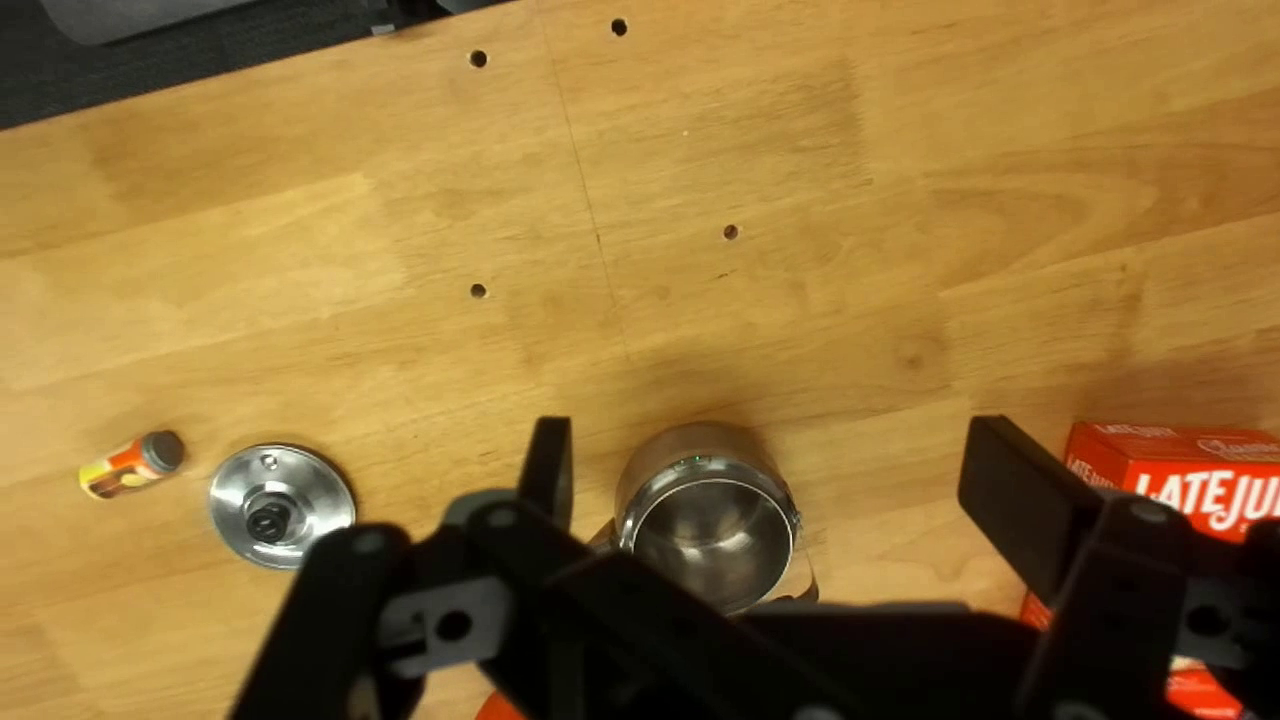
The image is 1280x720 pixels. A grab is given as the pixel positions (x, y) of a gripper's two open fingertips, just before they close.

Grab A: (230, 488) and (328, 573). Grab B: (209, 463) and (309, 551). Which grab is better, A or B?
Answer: B

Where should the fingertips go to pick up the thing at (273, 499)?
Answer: [[212, 453], [328, 532]]

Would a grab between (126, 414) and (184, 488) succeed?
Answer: Yes

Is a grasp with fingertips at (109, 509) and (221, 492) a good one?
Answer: No

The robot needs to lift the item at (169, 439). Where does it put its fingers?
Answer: [[120, 428], [166, 485]]

